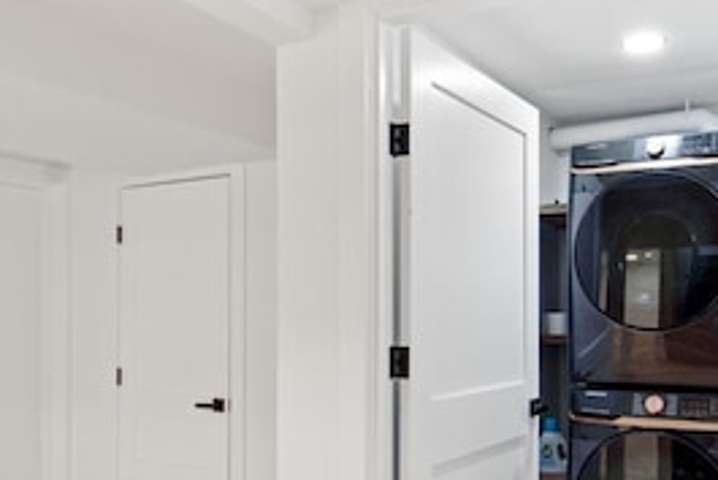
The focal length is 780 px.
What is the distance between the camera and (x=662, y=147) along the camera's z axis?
2.59 metres

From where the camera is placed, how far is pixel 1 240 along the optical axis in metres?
4.20

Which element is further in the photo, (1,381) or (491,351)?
(1,381)

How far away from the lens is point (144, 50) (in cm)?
264

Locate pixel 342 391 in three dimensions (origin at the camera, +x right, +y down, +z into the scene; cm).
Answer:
(-3, 38, 194)

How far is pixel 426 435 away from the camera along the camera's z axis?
200 cm

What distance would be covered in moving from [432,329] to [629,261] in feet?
3.27

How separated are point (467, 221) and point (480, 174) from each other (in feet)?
0.56

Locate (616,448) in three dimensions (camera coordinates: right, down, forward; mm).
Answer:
(920, 745, 2618)

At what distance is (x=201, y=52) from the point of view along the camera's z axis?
2639mm

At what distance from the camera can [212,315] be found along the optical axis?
3.83 metres

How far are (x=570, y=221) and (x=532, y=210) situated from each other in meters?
0.26

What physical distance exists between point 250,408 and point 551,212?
165cm

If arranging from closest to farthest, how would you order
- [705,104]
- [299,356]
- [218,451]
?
[299,356]
[705,104]
[218,451]

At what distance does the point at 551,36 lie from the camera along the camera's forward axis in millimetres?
2535

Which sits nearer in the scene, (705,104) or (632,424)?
(632,424)

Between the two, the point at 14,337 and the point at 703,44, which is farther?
the point at 14,337

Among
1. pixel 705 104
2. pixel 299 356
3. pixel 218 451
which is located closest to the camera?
pixel 299 356

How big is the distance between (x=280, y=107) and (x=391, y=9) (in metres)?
0.40

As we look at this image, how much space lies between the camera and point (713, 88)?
116 inches

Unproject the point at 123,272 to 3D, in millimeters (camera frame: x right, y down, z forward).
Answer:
(-1164, 182, 4162)

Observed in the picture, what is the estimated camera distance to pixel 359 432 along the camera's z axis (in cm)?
190

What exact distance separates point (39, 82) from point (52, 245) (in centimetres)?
185
